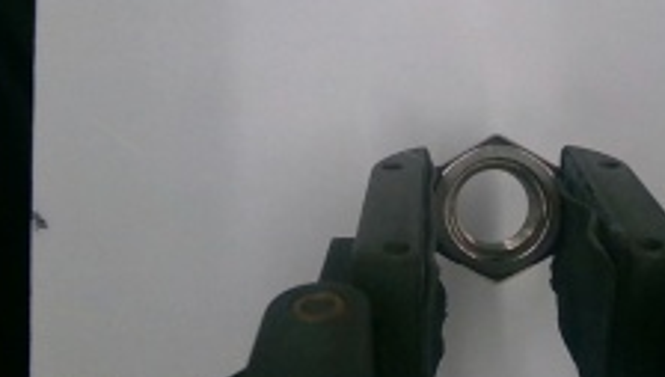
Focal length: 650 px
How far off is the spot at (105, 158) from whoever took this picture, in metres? 0.14 metres.
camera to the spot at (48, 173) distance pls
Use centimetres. 14 centimetres.
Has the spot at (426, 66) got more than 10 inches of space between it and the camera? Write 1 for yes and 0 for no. 0
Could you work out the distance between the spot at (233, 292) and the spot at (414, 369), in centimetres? 7 centimetres.
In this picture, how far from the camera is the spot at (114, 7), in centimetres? 14 centimetres.
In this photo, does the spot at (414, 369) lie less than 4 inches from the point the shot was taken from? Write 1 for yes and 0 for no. 1
